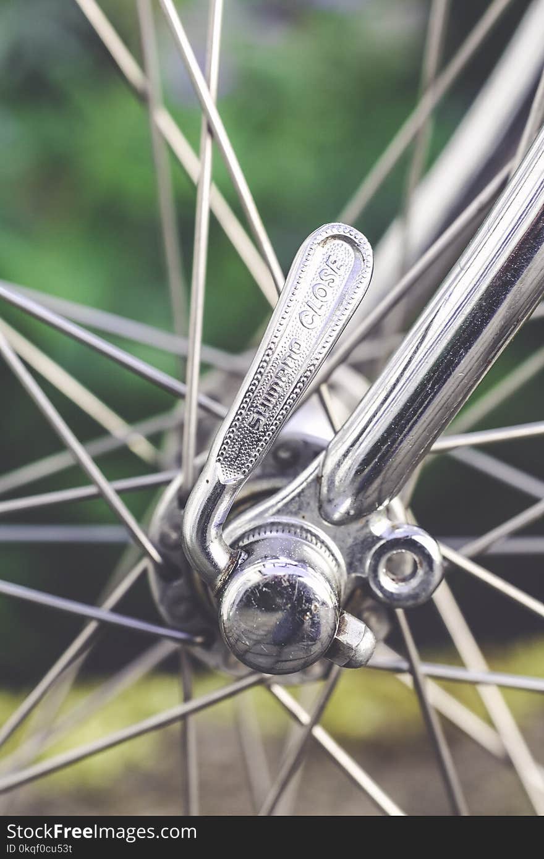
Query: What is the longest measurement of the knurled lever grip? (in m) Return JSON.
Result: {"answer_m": 0.057}
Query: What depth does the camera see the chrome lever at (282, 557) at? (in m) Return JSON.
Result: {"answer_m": 0.203}
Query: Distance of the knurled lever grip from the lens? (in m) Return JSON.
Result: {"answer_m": 0.189}
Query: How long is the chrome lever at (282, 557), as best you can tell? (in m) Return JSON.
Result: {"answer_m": 0.071}
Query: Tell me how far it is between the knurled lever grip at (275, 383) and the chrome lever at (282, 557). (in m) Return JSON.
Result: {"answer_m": 0.031}
